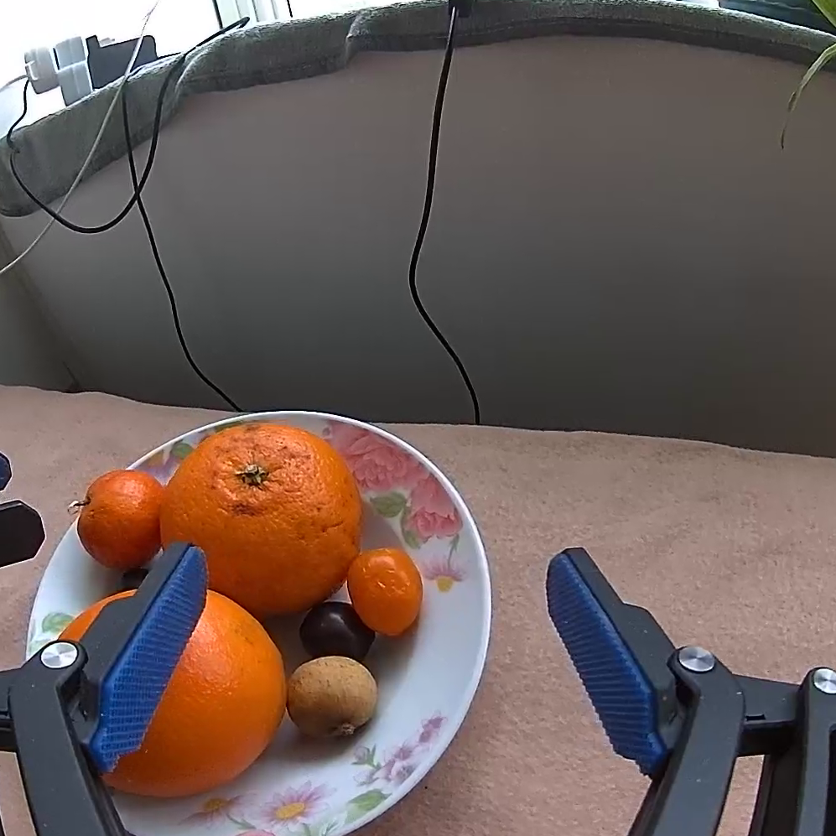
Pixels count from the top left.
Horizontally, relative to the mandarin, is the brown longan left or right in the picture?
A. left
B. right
B
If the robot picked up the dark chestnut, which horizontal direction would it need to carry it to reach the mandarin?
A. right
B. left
B
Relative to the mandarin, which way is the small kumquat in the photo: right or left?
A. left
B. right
B
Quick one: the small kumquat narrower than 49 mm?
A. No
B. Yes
B
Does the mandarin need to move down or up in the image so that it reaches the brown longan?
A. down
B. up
A
